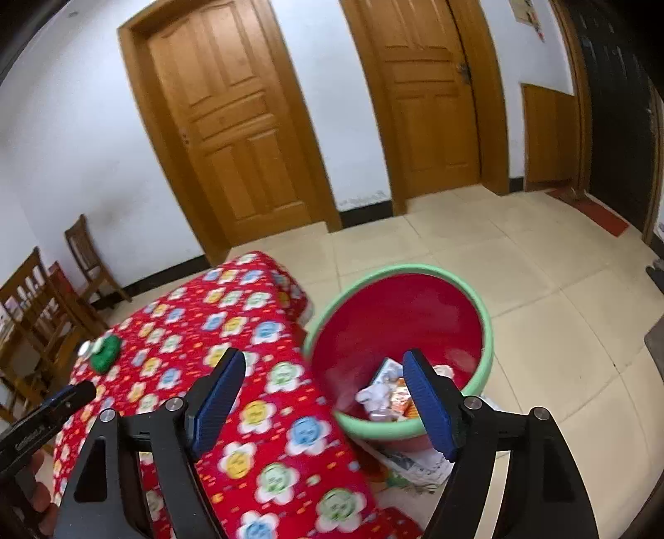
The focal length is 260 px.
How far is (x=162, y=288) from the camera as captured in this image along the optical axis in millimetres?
1779

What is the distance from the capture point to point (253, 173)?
5.178 ft

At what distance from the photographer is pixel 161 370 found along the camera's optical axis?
0.300 m

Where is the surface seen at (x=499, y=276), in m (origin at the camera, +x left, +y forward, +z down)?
(-0.789, 0.982, -0.034)

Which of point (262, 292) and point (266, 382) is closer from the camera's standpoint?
point (266, 382)

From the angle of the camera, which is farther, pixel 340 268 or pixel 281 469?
pixel 340 268

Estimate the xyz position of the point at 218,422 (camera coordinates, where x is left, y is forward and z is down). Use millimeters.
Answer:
(39, 76, 50)

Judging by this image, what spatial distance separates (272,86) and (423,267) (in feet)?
5.089

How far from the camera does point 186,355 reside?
314 millimetres

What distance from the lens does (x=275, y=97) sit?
1264mm

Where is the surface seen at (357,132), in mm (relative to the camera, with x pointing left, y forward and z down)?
(-180, 1277, -862)

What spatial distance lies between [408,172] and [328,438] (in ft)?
6.004

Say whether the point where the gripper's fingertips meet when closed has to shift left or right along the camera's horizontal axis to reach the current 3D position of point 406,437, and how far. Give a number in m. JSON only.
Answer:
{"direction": "right", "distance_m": 0.073}

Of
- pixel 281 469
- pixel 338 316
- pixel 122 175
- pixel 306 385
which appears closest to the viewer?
pixel 281 469

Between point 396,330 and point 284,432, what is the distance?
291 millimetres

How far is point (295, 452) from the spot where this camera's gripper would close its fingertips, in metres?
0.121

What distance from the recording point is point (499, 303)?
87.3 centimetres

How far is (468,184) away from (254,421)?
84.96 inches

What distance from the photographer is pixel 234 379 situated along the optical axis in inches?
3.81

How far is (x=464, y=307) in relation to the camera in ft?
1.015

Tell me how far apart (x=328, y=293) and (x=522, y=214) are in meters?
1.388

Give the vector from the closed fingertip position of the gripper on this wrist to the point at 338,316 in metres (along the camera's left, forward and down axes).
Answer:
(-0.017, 0.256, 0.012)

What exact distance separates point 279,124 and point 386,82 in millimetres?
756

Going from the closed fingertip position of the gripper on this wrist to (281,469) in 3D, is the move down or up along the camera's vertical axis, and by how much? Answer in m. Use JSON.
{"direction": "down", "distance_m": 0.118}

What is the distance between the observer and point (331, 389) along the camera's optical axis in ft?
1.216

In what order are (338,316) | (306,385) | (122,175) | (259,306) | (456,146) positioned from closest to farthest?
(306,385), (259,306), (338,316), (122,175), (456,146)

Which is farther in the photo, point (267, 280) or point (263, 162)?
point (263, 162)
